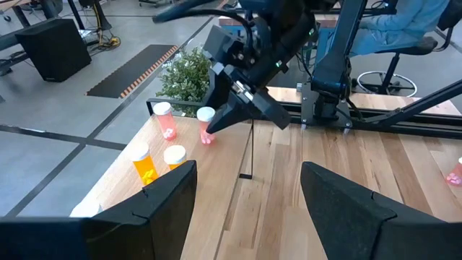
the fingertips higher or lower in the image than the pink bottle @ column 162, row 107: lower
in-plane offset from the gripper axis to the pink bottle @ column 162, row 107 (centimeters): left 12.1 / down 3.5
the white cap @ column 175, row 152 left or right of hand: left
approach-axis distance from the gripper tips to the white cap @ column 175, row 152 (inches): 6.6
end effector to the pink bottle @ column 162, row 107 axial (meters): 0.263
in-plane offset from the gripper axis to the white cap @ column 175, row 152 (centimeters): left 8.1 / down 6.7
